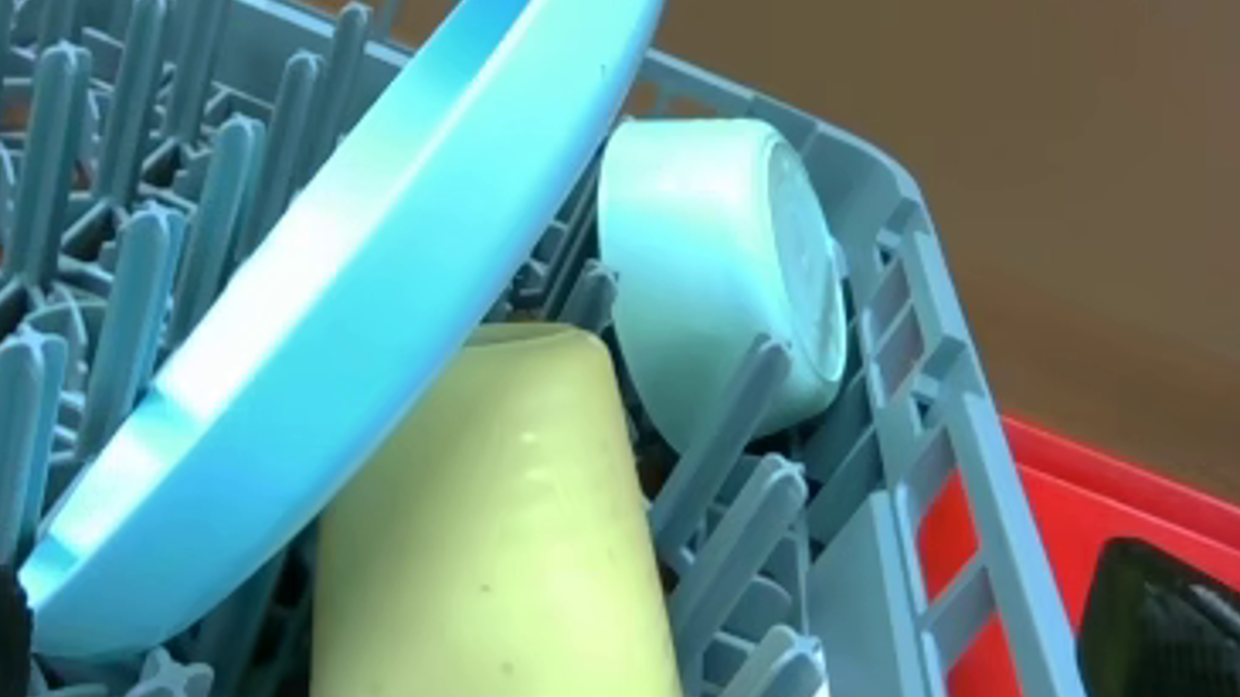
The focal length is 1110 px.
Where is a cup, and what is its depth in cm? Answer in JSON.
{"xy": [484, 579], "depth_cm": 20.0}
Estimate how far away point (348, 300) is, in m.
0.165
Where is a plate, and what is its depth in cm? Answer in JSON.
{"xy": [385, 273], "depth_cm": 16.7}
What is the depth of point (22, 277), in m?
0.327
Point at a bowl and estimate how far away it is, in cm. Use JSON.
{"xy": [725, 256], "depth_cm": 32.2}
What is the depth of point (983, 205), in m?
0.636
